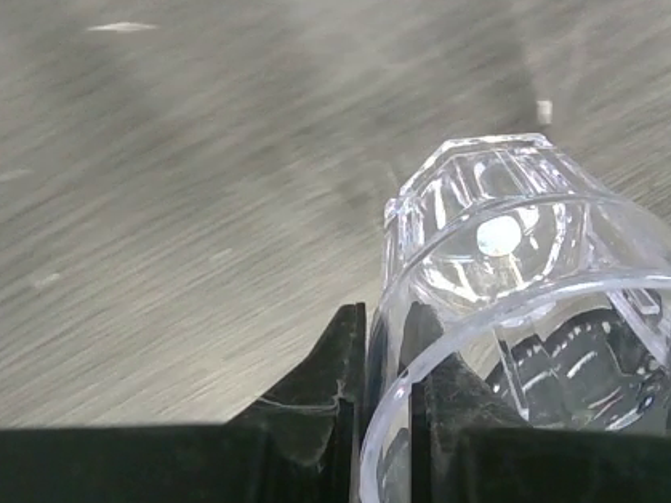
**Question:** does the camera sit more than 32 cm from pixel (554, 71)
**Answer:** no

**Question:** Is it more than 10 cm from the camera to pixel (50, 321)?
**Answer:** yes

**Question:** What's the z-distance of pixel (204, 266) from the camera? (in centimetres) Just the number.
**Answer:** 19.7

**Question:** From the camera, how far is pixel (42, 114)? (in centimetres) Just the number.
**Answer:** 16.3

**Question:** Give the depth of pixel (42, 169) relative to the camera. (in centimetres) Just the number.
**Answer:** 17.0

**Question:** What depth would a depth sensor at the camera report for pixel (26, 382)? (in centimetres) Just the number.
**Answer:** 20.6

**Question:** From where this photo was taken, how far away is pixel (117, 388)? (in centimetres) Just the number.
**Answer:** 21.5

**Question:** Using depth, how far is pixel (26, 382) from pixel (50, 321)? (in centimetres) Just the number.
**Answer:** 2.5

